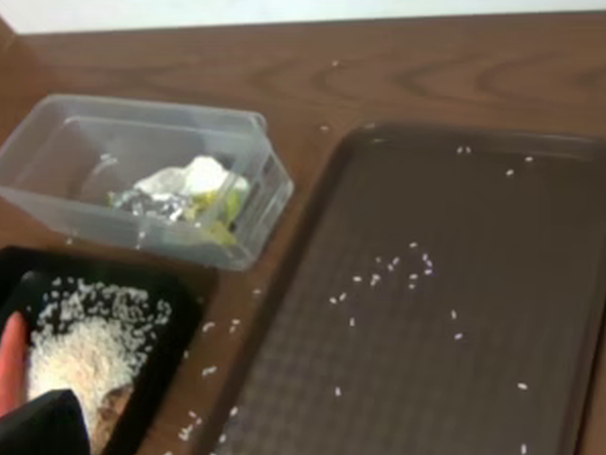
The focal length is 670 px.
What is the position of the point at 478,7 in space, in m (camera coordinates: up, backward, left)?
(0.254, -0.733, -0.200)

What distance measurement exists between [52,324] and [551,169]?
1.722ft

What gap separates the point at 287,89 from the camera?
31.80 inches

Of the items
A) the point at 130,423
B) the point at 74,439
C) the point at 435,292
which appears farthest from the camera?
the point at 130,423

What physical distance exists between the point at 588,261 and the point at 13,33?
3.278ft

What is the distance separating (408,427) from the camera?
0.514 m

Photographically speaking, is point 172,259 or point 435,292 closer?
point 435,292

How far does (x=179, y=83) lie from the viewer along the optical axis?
903 millimetres

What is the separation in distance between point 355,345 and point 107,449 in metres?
0.219

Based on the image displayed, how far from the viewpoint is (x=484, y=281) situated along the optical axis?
551 mm

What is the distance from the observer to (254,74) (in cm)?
85.0

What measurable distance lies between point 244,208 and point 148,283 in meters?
0.144

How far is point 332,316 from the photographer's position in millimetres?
599

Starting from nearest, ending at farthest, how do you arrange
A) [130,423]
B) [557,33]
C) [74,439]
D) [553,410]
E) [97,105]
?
[74,439] < [553,410] < [130,423] < [557,33] < [97,105]

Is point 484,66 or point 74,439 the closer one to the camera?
point 74,439

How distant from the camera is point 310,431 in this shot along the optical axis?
55.0 centimetres

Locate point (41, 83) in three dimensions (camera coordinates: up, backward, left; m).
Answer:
(0.211, -1.044, 0.370)

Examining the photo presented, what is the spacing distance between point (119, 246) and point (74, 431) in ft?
2.276

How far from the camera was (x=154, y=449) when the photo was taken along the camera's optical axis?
609 mm

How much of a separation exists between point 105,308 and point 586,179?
19.27 inches

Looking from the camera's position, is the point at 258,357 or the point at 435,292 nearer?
the point at 435,292

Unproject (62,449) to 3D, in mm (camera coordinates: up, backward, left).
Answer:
(-28, -92, 29)

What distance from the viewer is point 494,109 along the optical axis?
65.4 cm
